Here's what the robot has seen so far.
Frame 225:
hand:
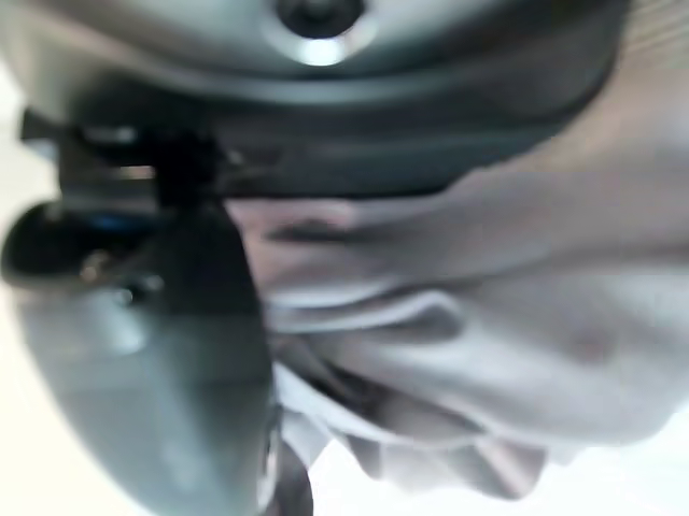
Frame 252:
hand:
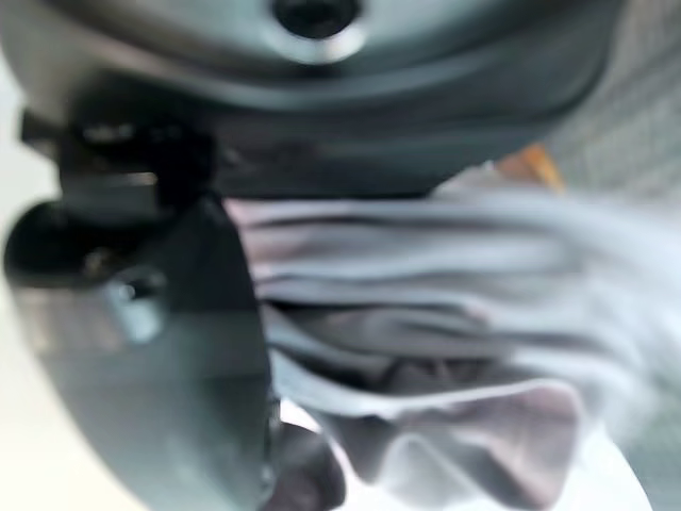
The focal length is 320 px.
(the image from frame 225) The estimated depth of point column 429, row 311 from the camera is 10.2 centimeters.
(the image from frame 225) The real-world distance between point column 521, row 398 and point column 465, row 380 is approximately 2.0 centimeters.
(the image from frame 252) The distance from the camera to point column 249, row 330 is 6.7 centimeters.
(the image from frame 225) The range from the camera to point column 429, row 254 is 10.1 centimeters.
